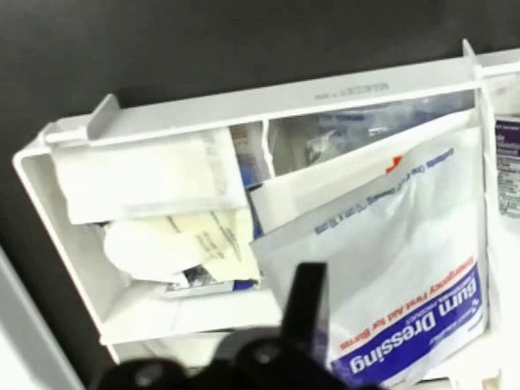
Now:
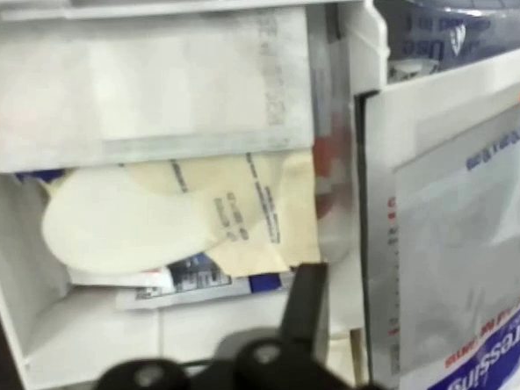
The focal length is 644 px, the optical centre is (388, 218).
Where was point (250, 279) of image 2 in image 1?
[234, 282]
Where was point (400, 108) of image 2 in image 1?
[281, 192]
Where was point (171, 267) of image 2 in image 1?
[185, 272]
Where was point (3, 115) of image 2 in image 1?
[71, 194]
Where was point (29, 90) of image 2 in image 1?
[82, 180]
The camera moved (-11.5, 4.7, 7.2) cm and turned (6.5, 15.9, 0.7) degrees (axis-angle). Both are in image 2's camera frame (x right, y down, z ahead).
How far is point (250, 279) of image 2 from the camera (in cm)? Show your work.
Same point in image 1: (234, 282)
Lens distortion: small
Without the rotation = (234, 282) rotated by (-6.5, -15.9, -0.7) degrees = (22, 373)
Disparity in x = 22 − 250 = -228 px
Pixels from centre = 22 − 388 = -366 px
Depth = (focal length × move right − pixels from centre × move ahead) ÷ disparity = (644 × (-11.5) − (-366) × 7.2) ÷ (-228) = (-7406 − (-2635.2)) ÷ (-228) = -4770.8 ÷ (-228) = 20.9 cm
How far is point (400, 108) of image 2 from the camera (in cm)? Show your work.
Same point in image 1: (281, 192)
Lens distortion: small
Without the rotation = (281, 192) rotated by (-6.5, -15.9, -0.7) degrees = (83, 269)
Disparity in x = 83 − 400 = -317 px
Pixels from centre = 83 − 388 = -305 px
Depth = (focal length × move right − pixels from centre × move ahead) ÷ disparity = (644 × (-11.5) − (-305) × 7.2) ÷ (-317) = (-7406 − (-2196)) ÷ (-317) = -5210 ÷ (-317) = 16.4 cm
